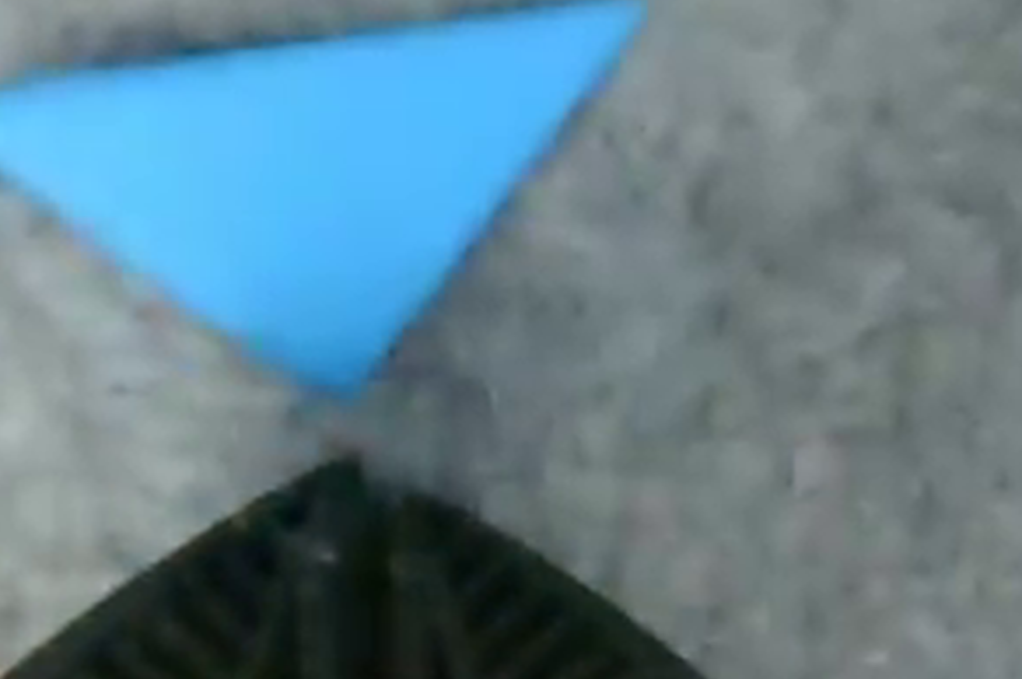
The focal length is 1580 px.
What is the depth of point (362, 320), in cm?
10.8
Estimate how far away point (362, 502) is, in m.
0.117
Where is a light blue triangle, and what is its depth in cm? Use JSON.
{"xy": [302, 162], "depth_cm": 10.5}
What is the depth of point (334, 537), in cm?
11.0
